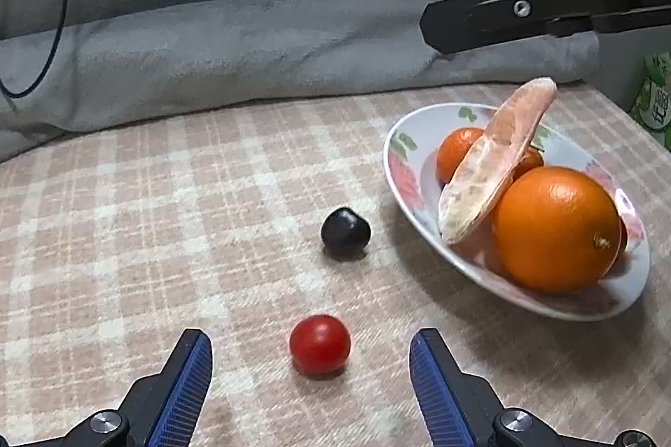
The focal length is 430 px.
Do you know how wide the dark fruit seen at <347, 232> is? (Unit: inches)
1.0 in
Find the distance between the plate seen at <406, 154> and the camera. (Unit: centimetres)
I'd say 24.5 cm.
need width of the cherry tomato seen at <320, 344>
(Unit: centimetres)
I'd say 2.5 cm.
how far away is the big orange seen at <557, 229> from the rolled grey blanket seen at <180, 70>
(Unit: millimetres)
About 246 mm, straight-line.
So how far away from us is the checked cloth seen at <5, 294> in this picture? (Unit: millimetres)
Its depth is about 177 mm.
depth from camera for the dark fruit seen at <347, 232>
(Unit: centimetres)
Maybe 21.1 cm.
